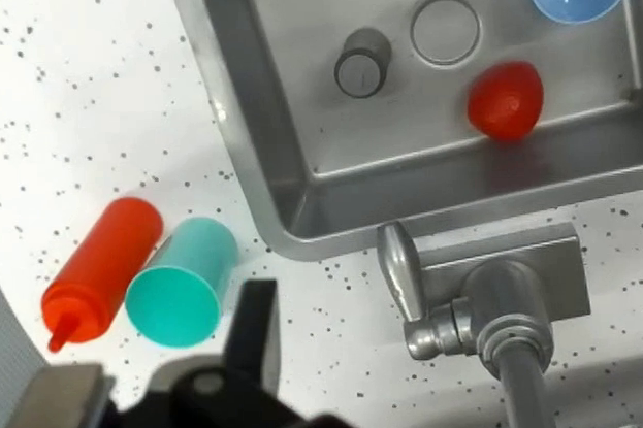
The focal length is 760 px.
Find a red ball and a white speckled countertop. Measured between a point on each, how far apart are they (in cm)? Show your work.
Red ball: at (506, 101), depth ~ 42.3 cm
White speckled countertop: at (60, 43), depth ~ 39.9 cm
Offset in the image plane ~ 24.1 cm
Depth offset = 42.3 - 39.9 = 2.4 cm
Distance = sqrt(offset in the image plane**2 + depth offset**2) = sqrt(24.1**2 + 2.4**2) = 24.2 cm
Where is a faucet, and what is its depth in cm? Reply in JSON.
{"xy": [509, 301], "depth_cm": 37.5}
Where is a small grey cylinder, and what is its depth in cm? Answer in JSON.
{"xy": [365, 62], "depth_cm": 40.6}
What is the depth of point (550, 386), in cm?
46.8
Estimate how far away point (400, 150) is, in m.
0.482
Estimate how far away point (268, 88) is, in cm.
45.1
